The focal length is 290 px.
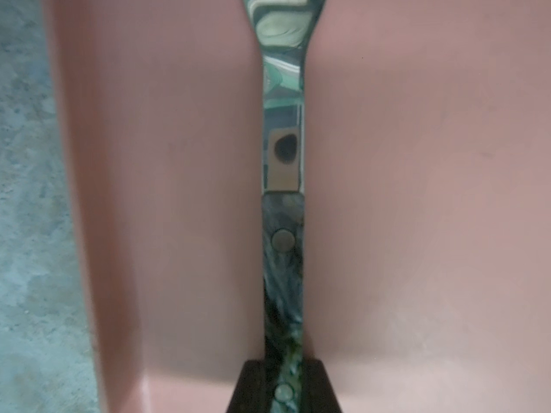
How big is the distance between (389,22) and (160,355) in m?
0.118

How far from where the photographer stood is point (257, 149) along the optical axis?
0.084m

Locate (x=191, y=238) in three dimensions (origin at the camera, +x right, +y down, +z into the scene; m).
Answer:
(-0.026, 0.009, 0.092)

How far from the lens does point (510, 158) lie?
0.257 feet

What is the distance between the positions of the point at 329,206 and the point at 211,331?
0.055m

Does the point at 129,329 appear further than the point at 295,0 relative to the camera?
Yes

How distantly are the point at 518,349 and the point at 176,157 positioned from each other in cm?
11.9

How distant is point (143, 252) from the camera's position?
94 millimetres

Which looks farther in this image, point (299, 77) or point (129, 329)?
point (129, 329)

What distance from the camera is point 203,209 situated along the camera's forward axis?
0.293 feet

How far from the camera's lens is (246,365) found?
0.293ft

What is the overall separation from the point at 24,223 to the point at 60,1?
0.064 metres

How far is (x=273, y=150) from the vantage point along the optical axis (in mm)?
81

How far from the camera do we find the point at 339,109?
3.13 inches

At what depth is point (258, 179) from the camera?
0.086 m

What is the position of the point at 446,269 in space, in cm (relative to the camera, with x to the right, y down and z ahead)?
(5.2, 1.8, 8.6)

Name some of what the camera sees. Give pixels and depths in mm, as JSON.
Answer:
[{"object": "fork", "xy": [285, 160], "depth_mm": 81}, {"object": "pink tray", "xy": [479, 170], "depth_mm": 80}]
